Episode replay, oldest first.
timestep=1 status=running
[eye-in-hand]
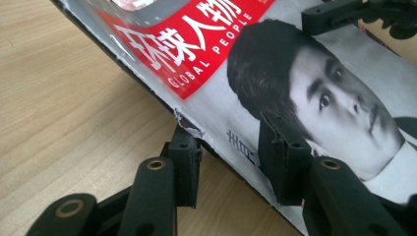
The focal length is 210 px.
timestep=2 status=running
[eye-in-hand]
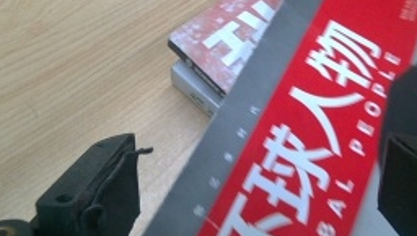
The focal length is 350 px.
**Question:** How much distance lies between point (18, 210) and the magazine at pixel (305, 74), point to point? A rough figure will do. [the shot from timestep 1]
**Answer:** Taking depth into account, point (18, 210) and the magazine at pixel (305, 74) are 20 centimeters apart.

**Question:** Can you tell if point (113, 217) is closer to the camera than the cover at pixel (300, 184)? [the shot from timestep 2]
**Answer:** Yes.

